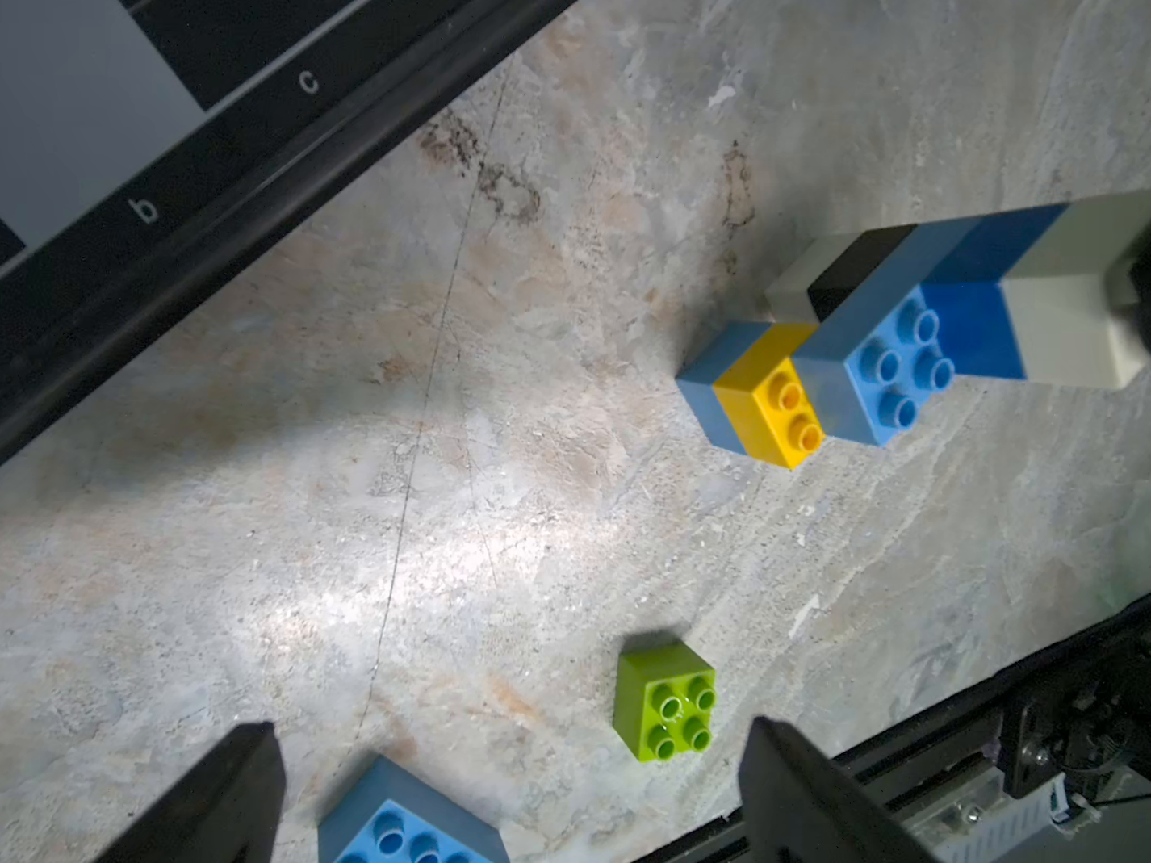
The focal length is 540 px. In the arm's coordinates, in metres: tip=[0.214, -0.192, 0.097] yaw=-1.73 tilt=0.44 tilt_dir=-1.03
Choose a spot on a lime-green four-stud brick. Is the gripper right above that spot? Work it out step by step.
Lime-green four-stud brick: pixel (665, 705)
Where the gripper would land: (415, 553)
Error right in the picture ≈ 0.087 m
Error up in the picture ≈ -0.061 m
Picture right, in the arm's axes = (cos(yaw), sin(yaw)) = (cos(-1.73), sin(-1.73)) = (-0.159, -0.987)
Picture up, in the arm's axes = (-sin(yaw), cos(yaw)) = (0.987, -0.159)
Move = error right * picture right + error up * picture up = 0.087 * (-0.159, -0.987) + (-0.061) * (0.987, -0.159) = (-0.074, -0.076) m
Goal = tip + move = (0.214, -0.192) + (-0.074, -0.076) = (0.140, -0.268) m
Distance to move = sqrt((-0.074)^2 + (-0.076)^2) = 0.106 m
Lined up (within 0.02 m)? 0.106 >= 0.02, so no
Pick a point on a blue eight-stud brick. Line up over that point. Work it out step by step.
Blue eight-stud brick: pixel (416, 851)
Where the gripper would land: (415, 553)
Error right in the picture ≈ -0.007 m
Error up in the picture ≈ -0.086 m
Picture right, in the arm's axes = (cos(yaw), sin(yaw)) = (cos(-1.73), sin(-1.73)) = (-0.159, -0.987)
Picture up, in the arm's axes = (-sin(yaw), cos(yaw)) = (0.987, -0.159)
Move = error right * picture right + error up * picture up = -0.007 * (-0.159, -0.987) + (-0.086) * (0.987, -0.159) = (-0.084, 0.021) m
Goal = tip + move = (0.214, -0.192) + (-0.084, 0.021) = (0.130, -0.171) m
Distance to move = sqrt((-0.084)^2 + 0.021^2) = 0.087 m
Lined up before the move (within 0.02 m)? 0.087 >= 0.02, so no
